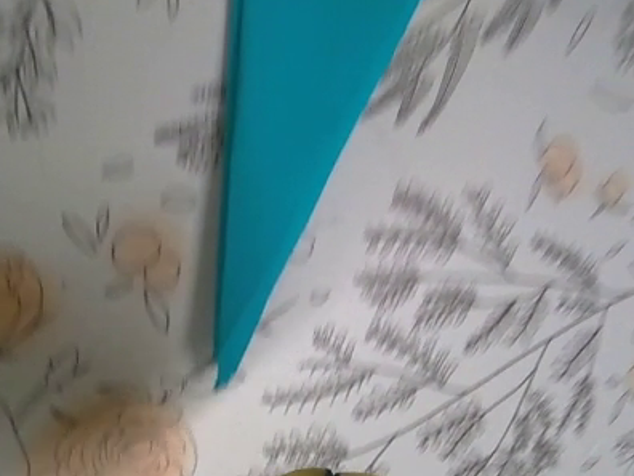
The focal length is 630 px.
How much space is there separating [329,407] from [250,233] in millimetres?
44

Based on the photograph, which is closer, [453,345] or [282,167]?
[282,167]

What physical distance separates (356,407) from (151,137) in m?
0.07

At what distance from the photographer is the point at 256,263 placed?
12.3 centimetres

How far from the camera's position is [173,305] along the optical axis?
12.0 cm

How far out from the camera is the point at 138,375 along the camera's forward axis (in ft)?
0.39

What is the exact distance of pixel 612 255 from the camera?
16.3cm

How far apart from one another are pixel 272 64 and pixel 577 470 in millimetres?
135

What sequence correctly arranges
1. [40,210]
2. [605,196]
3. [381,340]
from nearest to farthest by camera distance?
[40,210]
[381,340]
[605,196]

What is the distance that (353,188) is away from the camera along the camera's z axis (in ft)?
0.43

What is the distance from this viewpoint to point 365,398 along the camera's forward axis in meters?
0.14

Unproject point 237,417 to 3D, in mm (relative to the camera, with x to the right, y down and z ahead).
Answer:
(-16, 37, 128)

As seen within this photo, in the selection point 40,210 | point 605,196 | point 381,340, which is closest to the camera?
point 40,210

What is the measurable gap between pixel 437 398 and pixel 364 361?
2.3 centimetres

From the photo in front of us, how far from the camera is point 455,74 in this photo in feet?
0.45

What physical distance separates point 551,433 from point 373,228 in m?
0.08

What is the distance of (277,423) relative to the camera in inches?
5.17

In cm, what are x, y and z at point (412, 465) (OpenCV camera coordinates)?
(2.3, 5.5, 14.6)

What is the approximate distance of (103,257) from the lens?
114mm

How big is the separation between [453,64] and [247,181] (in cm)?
5.3

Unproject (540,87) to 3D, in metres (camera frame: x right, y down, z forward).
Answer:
(0.052, -0.035, 0.147)

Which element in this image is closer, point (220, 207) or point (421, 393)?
point (220, 207)

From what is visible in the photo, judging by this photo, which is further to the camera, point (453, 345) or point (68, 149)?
point (453, 345)
